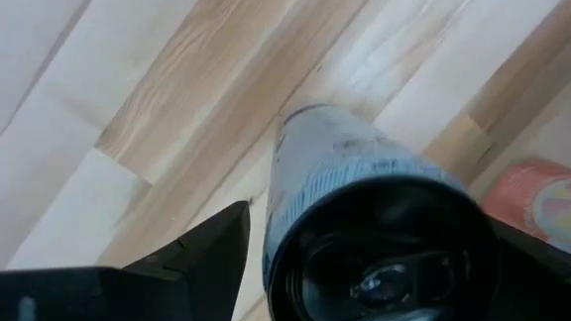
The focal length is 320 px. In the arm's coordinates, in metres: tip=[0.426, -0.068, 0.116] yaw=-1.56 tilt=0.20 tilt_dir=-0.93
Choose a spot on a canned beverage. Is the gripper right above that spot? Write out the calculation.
Canned beverage: pixel (380, 260)
Where the gripper would land: (352, 218)
Offset right in the image ≈ -0.002 m
Offset up in the image ≈ 0.004 m
Image right, in the arm's axes = (cos(yaw), sin(yaw)) = (cos(-1.56), sin(-1.56)) = (0.011, -1.000)
Image up, in the arm's axes = (-sin(yaw), cos(yaw)) = (1.000, 0.011)
Move = offset right × image right + offset up × image up = -0.002 × (0.011, -1.000) + 0.004 × (1.000, 0.011) = (0.004, 0.002) m
New position = tip + move = (0.426, -0.068) + (0.004, 0.002) = (0.430, -0.066) m
Length of the move = √(0.004² + 0.002²) = 0.004 m
Lined up (within 0.02 m)? 0.004 < 0.02, so yes
